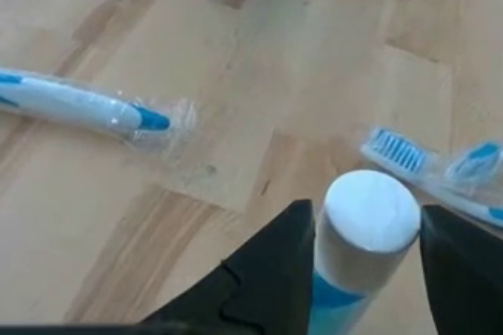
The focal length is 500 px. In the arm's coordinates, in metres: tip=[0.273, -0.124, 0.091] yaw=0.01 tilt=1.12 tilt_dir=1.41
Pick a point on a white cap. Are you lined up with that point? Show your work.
White cap: pixel (368, 212)
Going straight down, the gripper lands at: (368, 223)
Error right in the picture ≈ -0.001 m
Error up in the picture ≈ 0.000 m
Picture right, in the arm's axes = (cos(yaw), sin(yaw)) = (cos(0.01), sin(0.01)) = (1.000, 0.010)
Picture up, in the arm's axes = (-sin(yaw), cos(yaw)) = (-0.010, 1.000)
Move = error right × picture right + error up × picture up = -0.001 × (1.000, 0.010) + 0.000 × (-0.010, 1.000) = (-0.001, 0.000) m
Target = tip + move = (0.273, -0.124) + (-0.001, 0.000) = (0.272, -0.124) m
Distance to move = √((-0.001)² + 0.000²) = 0.001 m
Lined up (within 0.02 m)? 0.001 < 0.02, so yes
